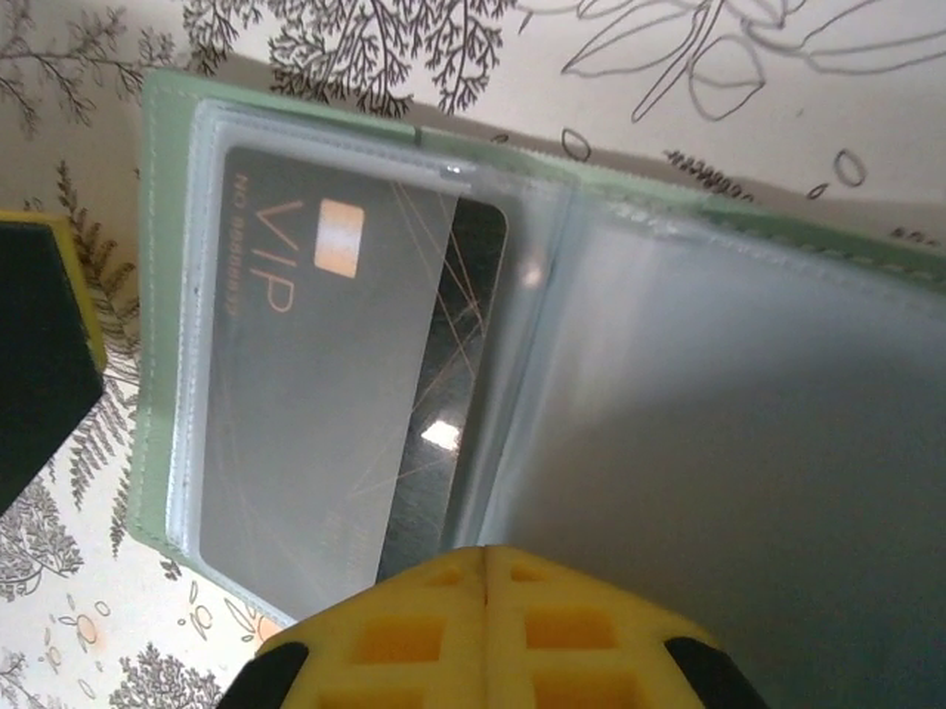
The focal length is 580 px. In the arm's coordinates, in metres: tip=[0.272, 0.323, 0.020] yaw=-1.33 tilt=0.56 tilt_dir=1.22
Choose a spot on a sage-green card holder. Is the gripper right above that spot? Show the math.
Sage-green card holder: pixel (166, 296)
Spot straight below the gripper: (499, 558)
Offset right in the picture ≈ -0.080 m
Offset up in the picture ≈ 0.044 m
Picture right, in the arm's axes = (cos(yaw), sin(yaw)) = (cos(-1.33), sin(-1.33)) = (0.238, -0.971)
Picture up, in the arm's axes = (-sin(yaw), cos(yaw)) = (0.971, 0.238)
Move = offset right × picture right + offset up × picture up = -0.080 × (0.238, -0.971) + 0.044 × (0.971, 0.238) = (0.024, 0.088) m
Target = tip + move = (0.272, 0.323) + (0.024, 0.088) = (0.296, 0.411) m
Distance to move = √(0.024² + 0.088²) = 0.091 m
Lined up (within 0.02 m)? 0.091 ≥ 0.02, so no
